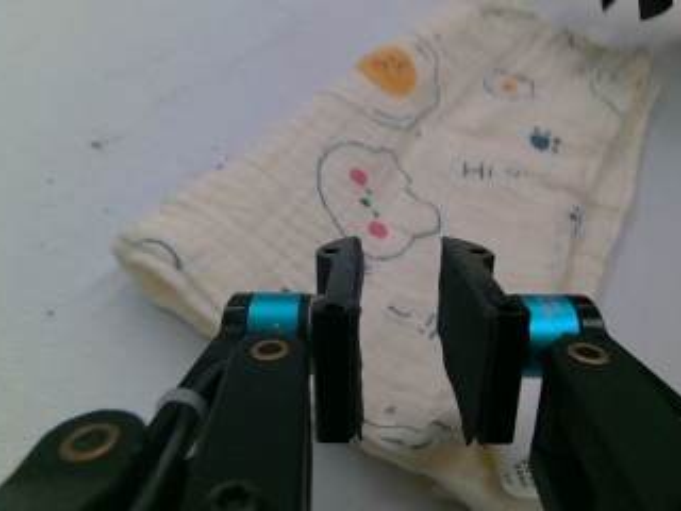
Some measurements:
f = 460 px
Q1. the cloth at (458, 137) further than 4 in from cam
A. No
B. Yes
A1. B

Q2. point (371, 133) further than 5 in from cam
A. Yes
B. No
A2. A

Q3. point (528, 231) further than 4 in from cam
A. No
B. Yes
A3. B

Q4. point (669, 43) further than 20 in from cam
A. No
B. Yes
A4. A

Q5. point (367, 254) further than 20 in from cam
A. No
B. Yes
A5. A

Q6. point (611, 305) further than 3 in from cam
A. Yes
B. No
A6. A

